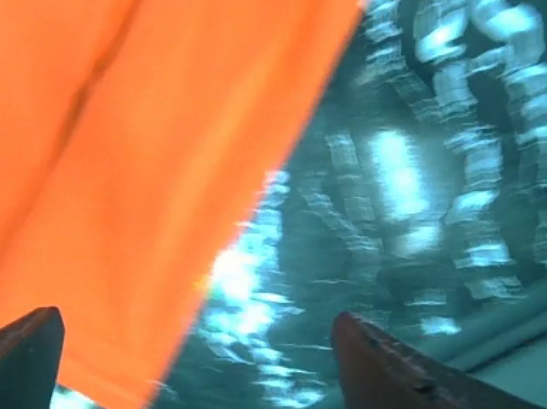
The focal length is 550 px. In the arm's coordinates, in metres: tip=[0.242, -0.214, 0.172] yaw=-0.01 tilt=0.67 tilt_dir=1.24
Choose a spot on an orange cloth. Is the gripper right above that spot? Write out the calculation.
Orange cloth: pixel (55, 99)
Going straight down, the gripper lands at: (129, 222)
Offset right in the picture ~ -0.035 m
Offset up in the picture ~ 0.062 m
Picture right, in the arm's axes = (cos(yaw), sin(yaw)) = (cos(-0.01), sin(-0.01)) = (1.000, -0.010)
Picture up, in the arm's axes = (-sin(yaw), cos(yaw)) = (0.010, 1.000)
Move = offset right * picture right + offset up * picture up = -0.035 * (1.000, -0.010) + 0.062 * (0.010, 1.000) = (-0.034, 0.062) m
Target = tip + move = (0.242, -0.214) + (-0.034, 0.062) = (0.208, -0.152) m
Distance to move = sqrt((-0.034)**2 + 0.062**2) = 0.071 m
Lined up (within 0.02 m)? 0.071 >= 0.02, so no
